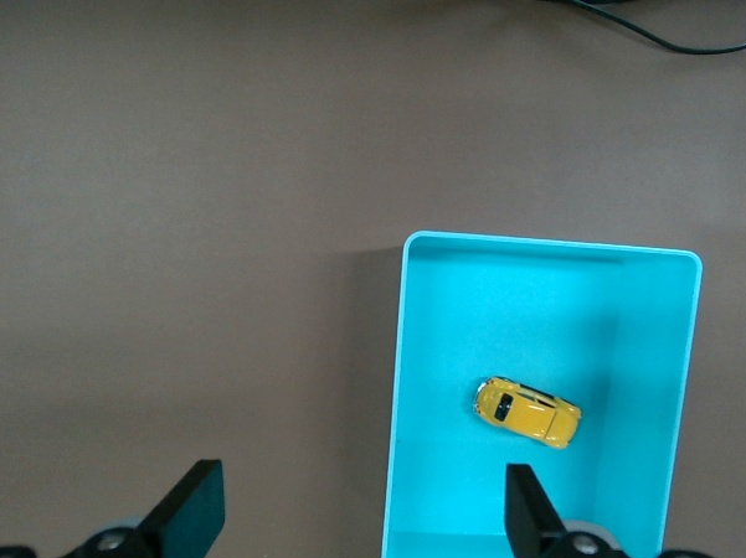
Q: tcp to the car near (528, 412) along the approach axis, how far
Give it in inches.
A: 11.5 in along the approach axis.
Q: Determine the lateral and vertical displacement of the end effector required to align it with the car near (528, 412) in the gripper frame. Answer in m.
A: It's 0.138 m right and 0.084 m down in the gripper's frame.
